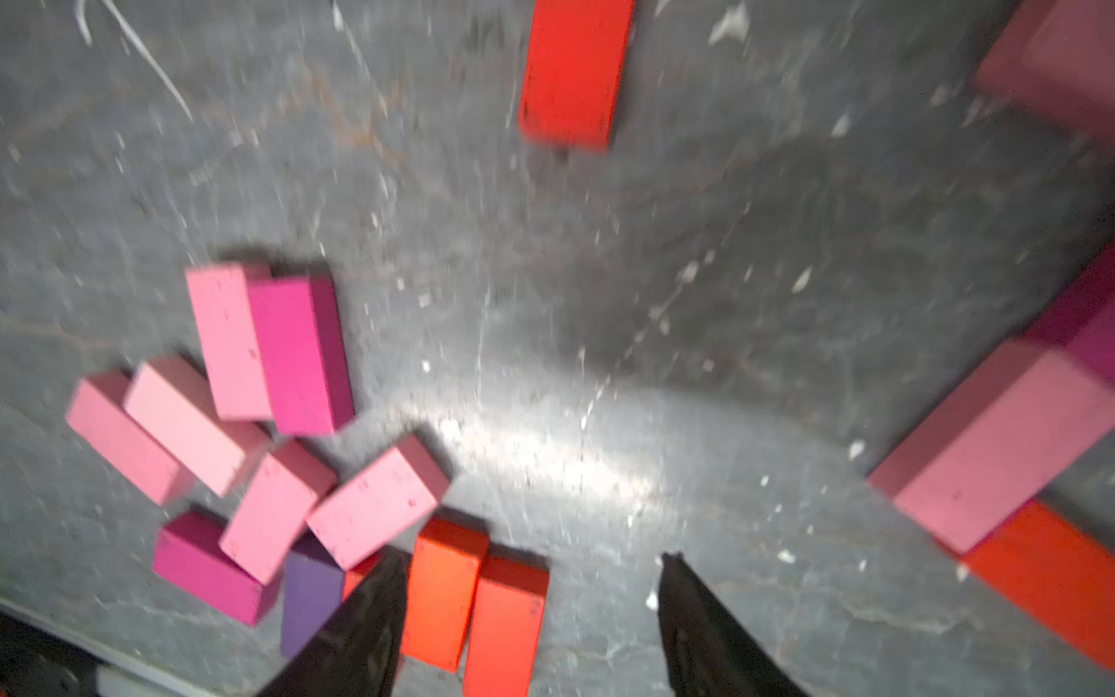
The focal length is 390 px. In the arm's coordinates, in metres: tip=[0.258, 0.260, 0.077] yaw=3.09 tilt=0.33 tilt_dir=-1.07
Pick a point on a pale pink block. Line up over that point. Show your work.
Pale pink block: pixel (996, 419)
Spot straight below the gripper: (569, 448)
Offset right in the picture ≈ 0.135 m
Offset up in the picture ≈ 0.026 m
Picture right, in the arm's axes = (cos(yaw), sin(yaw)) = (cos(3.09), sin(3.09)) = (-0.999, 0.052)
Picture up, in the arm's axes = (-sin(yaw), cos(yaw)) = (-0.052, -0.999)
Move = offset right * picture right + offset up * picture up = 0.135 * (-0.999, 0.052) + 0.026 * (-0.052, -0.999) = (-0.136, -0.019) m
Goal = tip + move = (0.258, 0.260) + (-0.136, -0.019) = (0.122, 0.241) m
Length of the move = sqrt((-0.136)^2 + (-0.019)^2) = 0.137 m
Lined up already (within 0.02 m)? 0.137 >= 0.02, so no
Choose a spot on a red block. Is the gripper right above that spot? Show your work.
Red block: pixel (578, 32)
Spot straight below the gripper: (569, 448)
Offset right in the picture ≈ 0.002 m
Offset up in the picture ≈ 0.135 m
Picture right, in the arm's axes = (cos(yaw), sin(yaw)) = (cos(3.09), sin(3.09)) = (-0.999, 0.052)
Picture up, in the arm's axes = (-sin(yaw), cos(yaw)) = (-0.052, -0.999)
Move = offset right * picture right + offset up * picture up = 0.002 * (-0.999, 0.052) + 0.135 * (-0.052, -0.999) = (-0.009, -0.135) m
Goal = tip + move = (0.258, 0.260) + (-0.009, -0.135) = (0.249, 0.125) m
Length of the move = sqrt((-0.009)^2 + (-0.135)^2) = 0.135 m
Lined up (within 0.02 m)? 0.135 >= 0.02, so no
